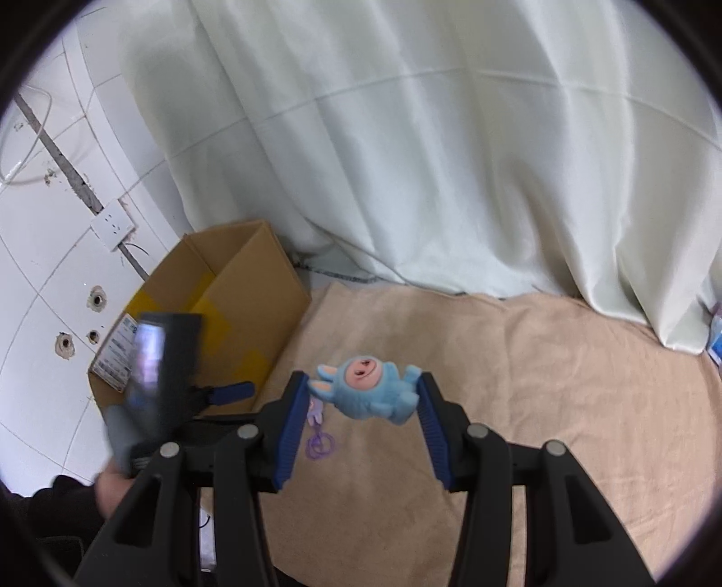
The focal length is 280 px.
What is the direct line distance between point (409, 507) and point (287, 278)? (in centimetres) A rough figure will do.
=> approx. 34 centimetres
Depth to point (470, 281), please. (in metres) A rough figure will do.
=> approx. 0.39 metres
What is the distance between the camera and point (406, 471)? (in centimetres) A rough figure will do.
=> approx. 25 centimetres
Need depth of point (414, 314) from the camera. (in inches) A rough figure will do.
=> approx. 15 inches
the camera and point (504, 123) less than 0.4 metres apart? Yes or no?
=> yes
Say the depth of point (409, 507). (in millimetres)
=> approx. 223 millimetres
